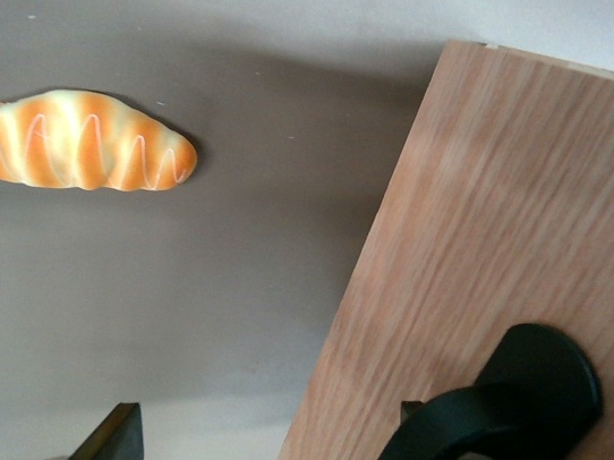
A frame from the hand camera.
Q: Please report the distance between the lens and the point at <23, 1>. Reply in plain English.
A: About 25.1 centimeters.
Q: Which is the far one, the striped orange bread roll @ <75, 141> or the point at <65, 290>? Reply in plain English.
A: The point at <65, 290> is the more distant one.
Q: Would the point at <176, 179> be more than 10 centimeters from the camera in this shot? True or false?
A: true
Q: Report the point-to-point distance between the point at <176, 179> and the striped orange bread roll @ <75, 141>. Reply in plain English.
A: That's roughly 6.7 centimeters.
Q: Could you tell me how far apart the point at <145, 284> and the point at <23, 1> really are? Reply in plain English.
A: Somewhere around 21.0 centimeters.
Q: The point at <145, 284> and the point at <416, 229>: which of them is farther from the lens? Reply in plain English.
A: The more distant is the point at <145, 284>.
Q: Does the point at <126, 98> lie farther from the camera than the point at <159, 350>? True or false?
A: false
